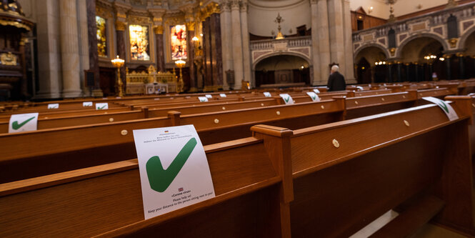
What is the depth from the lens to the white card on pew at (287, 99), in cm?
436.1
